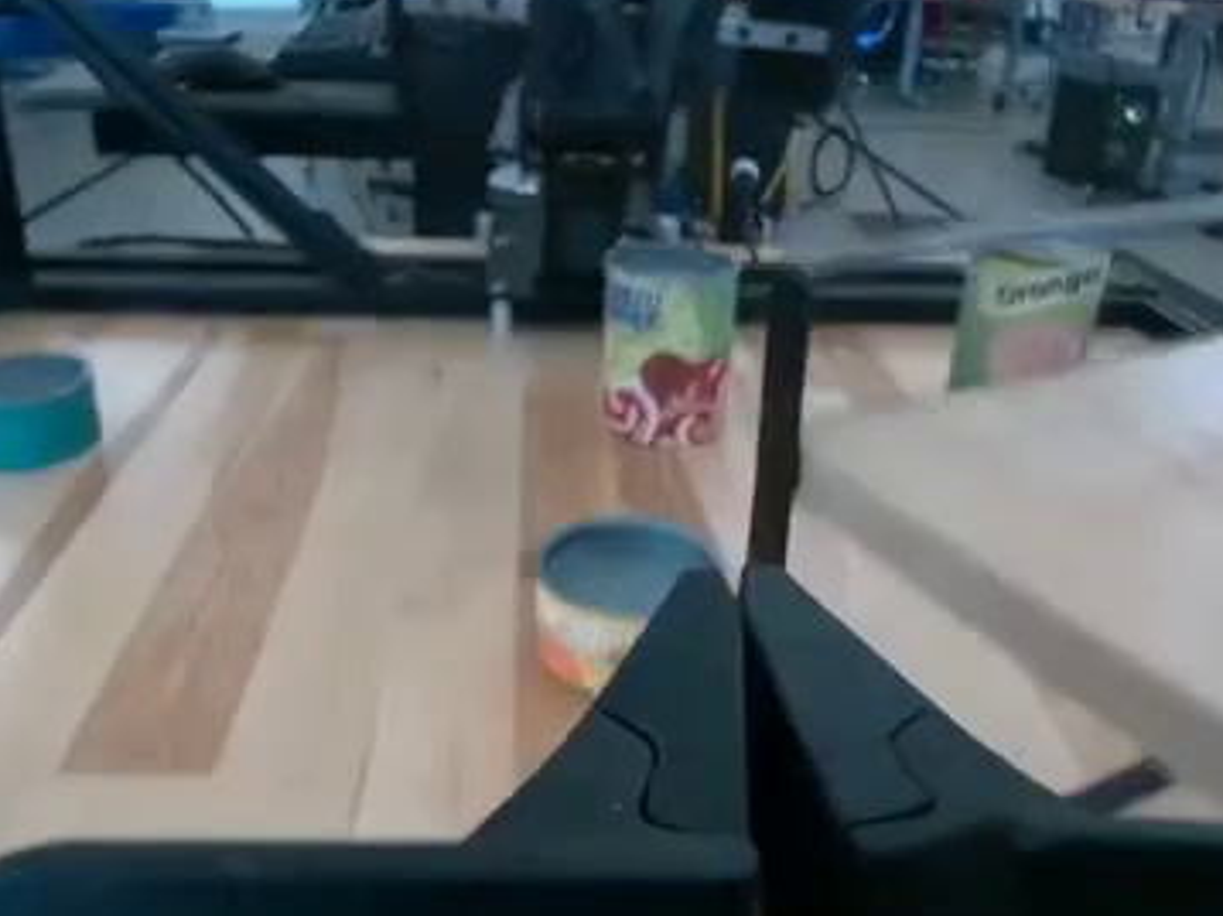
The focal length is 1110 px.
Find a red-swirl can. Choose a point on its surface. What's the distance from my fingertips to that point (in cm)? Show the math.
Where the fingertips would meet: at (718, 625), depth ≈ 10.9 cm
Red-swirl can: at (664, 364), depth ≈ 52.1 cm
Ahead = object depth - fingertip depth = 52.1 - 10.9 = 41.2 cm
Right of the fingertips ≈ 1.5 cm
Down from the fingertips ≈ -5.2 cm
Straight-line distance = √(ahead² + right² + down²) = √(41.2² + 1.5² + (-5.2)²) = 41.6 cm
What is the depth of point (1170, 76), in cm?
399.8
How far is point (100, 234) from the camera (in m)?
0.815
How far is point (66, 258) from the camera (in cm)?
71.2
